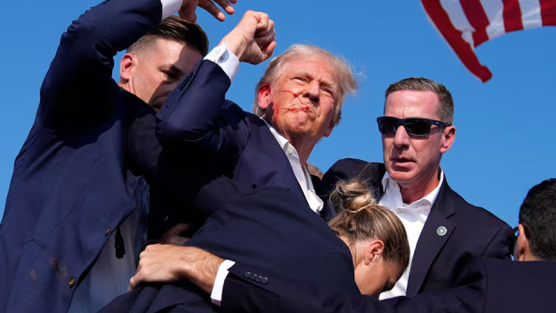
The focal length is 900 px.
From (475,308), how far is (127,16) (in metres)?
2.11

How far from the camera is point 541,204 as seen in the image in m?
4.12

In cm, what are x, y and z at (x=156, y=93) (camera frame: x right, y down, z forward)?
(-70, -36, 517)

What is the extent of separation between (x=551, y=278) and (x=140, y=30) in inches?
88.1

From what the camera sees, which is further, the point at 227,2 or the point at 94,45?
the point at 227,2

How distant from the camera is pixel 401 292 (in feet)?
19.4

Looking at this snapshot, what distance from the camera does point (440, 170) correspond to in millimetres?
6680

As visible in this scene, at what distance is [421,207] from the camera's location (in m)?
6.40

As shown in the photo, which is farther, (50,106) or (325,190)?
(325,190)

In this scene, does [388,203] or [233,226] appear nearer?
[233,226]

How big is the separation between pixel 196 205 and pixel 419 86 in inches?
112

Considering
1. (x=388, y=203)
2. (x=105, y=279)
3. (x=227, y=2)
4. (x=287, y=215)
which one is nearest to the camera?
(x=287, y=215)

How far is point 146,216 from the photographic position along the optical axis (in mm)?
4649

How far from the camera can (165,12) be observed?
4.61 meters

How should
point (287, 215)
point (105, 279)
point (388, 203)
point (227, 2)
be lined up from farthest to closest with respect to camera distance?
point (388, 203), point (227, 2), point (105, 279), point (287, 215)

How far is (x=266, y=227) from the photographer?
11.9 feet

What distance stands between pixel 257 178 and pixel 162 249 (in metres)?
1.12

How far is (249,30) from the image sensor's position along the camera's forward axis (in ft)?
16.6

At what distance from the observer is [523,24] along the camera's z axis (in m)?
6.80

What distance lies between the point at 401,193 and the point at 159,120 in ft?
9.01

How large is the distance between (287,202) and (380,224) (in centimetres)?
100

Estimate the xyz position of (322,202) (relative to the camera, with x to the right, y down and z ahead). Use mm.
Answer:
(270, 278, 5468)

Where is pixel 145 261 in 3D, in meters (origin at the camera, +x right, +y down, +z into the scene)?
(-0.55, 0.44, 3.73)
